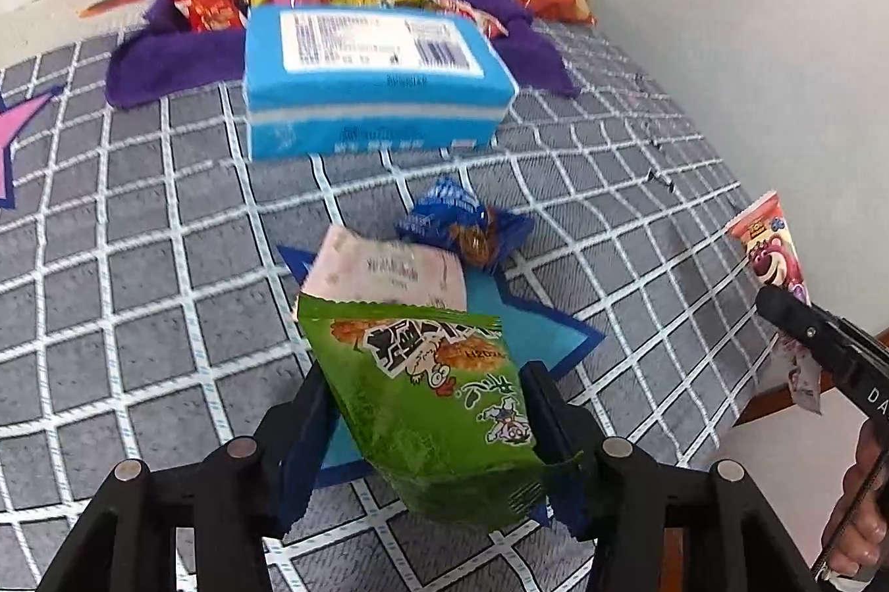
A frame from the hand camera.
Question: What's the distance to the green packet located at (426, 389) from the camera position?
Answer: The distance from the camera to the green packet located at (426, 389) is 9.2cm.

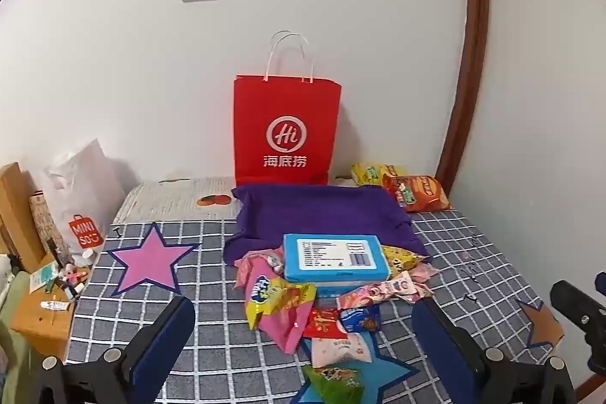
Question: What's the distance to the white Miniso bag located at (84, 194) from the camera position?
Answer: The distance from the camera to the white Miniso bag located at (84, 194) is 45.4cm.

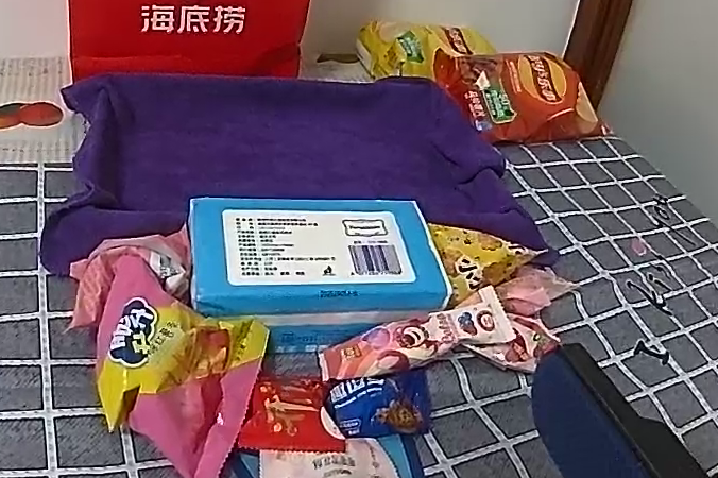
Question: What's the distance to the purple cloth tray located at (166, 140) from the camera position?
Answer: The distance from the camera to the purple cloth tray located at (166, 140) is 57.8cm.

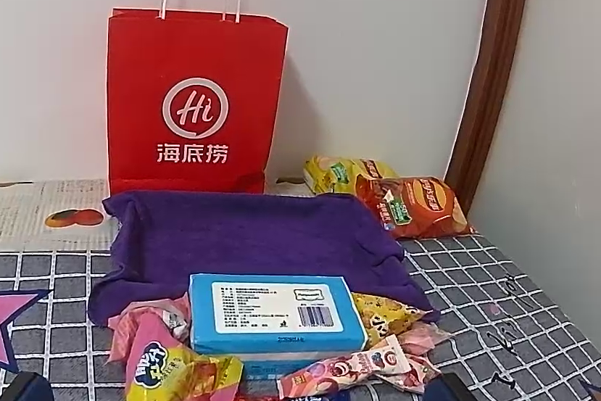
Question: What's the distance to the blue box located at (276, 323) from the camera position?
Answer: The distance from the camera to the blue box located at (276, 323) is 38.9cm.

